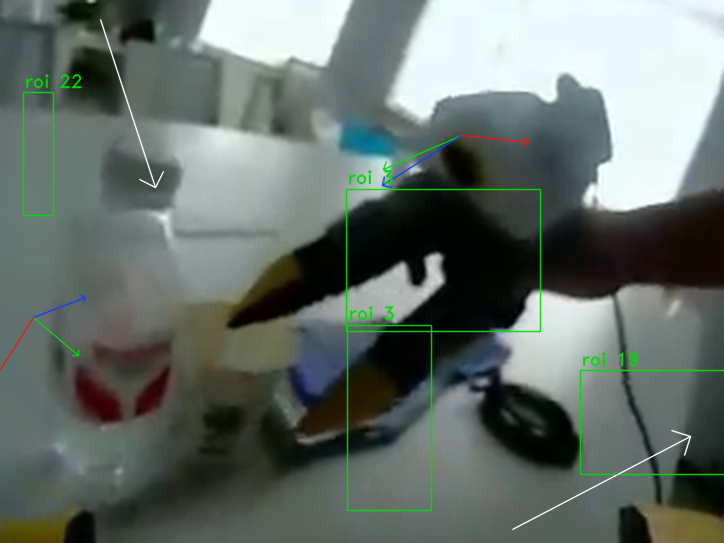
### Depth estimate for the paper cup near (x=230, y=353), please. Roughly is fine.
0.26 m

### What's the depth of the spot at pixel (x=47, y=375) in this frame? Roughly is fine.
0.29 m

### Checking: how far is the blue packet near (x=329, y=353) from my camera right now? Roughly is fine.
0.43 m

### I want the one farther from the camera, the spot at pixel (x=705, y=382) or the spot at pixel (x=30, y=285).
The spot at pixel (x=705, y=382)

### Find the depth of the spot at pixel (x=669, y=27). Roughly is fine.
2.04 m

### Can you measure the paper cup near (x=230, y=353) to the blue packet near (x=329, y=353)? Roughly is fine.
0.18 m

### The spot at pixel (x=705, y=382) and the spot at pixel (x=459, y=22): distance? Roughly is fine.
2.35 m

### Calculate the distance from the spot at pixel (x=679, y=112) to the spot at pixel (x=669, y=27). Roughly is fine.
0.46 m

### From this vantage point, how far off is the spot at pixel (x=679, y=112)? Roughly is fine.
2.08 m

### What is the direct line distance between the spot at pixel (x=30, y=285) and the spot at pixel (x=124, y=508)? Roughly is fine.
0.23 m

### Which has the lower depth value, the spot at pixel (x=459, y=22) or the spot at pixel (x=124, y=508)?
The spot at pixel (x=124, y=508)

